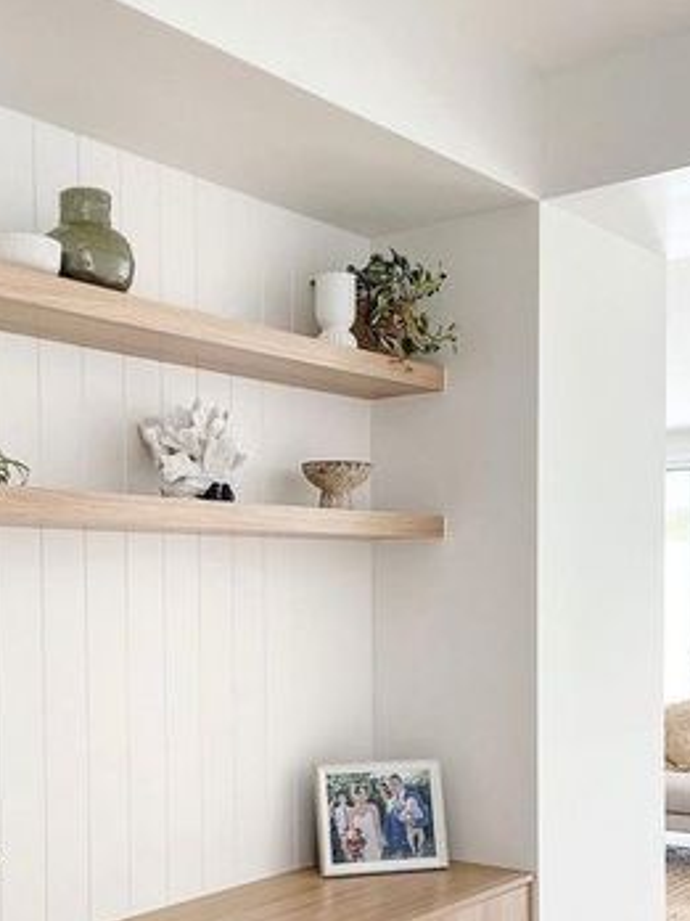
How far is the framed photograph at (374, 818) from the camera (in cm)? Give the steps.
Edge pixels: (315, 817), (444, 817)
Real size ≈ 28.2 cm
Size in pixels = 444 − 315 = 129 px
Focal length ≈ 1300 px
Depth = focal length × real size ÷ size in pixels = 1300 × 28.2 ÷ 129 = 284.2 cm
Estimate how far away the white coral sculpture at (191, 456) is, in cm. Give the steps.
Edge pixels: (144, 450), (243, 450)
Real size ≈ 17.8 cm
Size in pixels = 243 − 144 = 99 px
Depth = focal length × real size ÷ size in pixels = 1300 × 17.8 ÷ 99 = 233.7 cm
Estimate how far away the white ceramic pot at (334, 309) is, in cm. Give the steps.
Edge pixels: (334, 271), (334, 344)
Real size ≈ 15.0 cm
Size in pixels = 344 − 271 = 73 px
Depth = focal length × real size ÷ size in pixels = 1300 × 15.0 ÷ 73 = 267.1 cm
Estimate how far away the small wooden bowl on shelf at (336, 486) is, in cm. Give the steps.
Edge pixels: (300, 470), (372, 470)
Real size ≈ 14.8 cm
Size in pixels = 372 − 300 = 72 px
Depth = focal length × real size ÷ size in pixels = 1300 × 14.8 ÷ 72 = 267.2 cm
